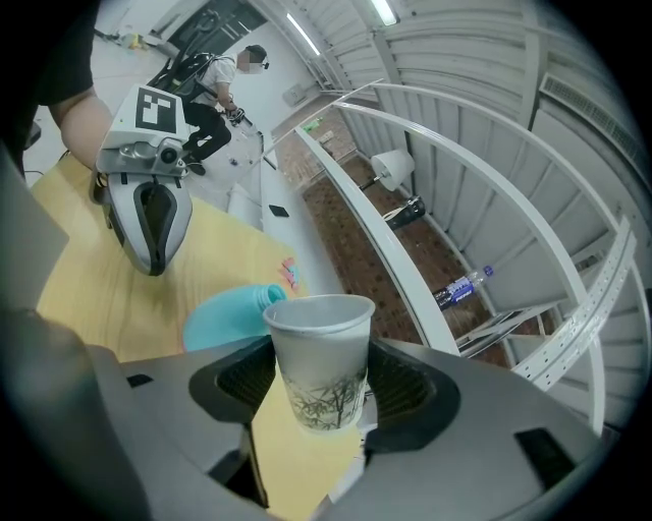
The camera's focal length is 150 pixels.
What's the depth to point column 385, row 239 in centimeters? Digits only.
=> 40.1
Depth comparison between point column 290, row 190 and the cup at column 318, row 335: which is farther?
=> point column 290, row 190
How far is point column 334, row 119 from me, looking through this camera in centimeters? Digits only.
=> 221.9
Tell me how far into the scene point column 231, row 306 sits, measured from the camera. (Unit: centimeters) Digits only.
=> 11.6
